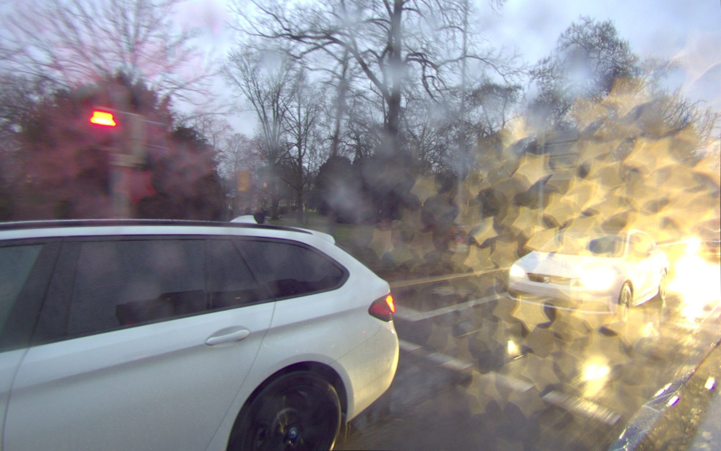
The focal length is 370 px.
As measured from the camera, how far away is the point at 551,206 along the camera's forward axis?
2123cm

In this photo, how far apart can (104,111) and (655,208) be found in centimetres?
4702

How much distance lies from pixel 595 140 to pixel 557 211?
5441mm

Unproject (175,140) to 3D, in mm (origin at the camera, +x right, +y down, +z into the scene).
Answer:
(-10876, -4702, 22567)

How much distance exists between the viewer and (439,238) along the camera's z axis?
13097 mm

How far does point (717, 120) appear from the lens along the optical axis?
4030 cm

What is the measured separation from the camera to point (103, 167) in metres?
23.3

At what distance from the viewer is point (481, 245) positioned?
13.9 meters

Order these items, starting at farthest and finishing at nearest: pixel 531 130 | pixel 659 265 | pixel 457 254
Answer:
pixel 531 130
pixel 457 254
pixel 659 265

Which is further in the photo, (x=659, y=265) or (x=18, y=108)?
(x=18, y=108)

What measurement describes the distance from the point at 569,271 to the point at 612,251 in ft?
2.63

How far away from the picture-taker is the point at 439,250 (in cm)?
1260

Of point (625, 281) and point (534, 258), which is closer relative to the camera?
point (625, 281)

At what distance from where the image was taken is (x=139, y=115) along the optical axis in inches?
232

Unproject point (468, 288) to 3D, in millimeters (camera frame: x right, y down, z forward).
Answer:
(3626, 2097, 12033)

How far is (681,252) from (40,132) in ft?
69.4

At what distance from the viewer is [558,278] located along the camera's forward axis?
19.6 feet

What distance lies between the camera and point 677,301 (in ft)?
23.3

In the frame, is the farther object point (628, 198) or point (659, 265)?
point (628, 198)

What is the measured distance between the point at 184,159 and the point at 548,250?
838 inches

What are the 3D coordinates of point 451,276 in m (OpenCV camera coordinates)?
(2.57, 1.41, 9.94)

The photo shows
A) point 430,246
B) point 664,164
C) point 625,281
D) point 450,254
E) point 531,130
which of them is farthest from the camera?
point 664,164

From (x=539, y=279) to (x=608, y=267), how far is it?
98 cm
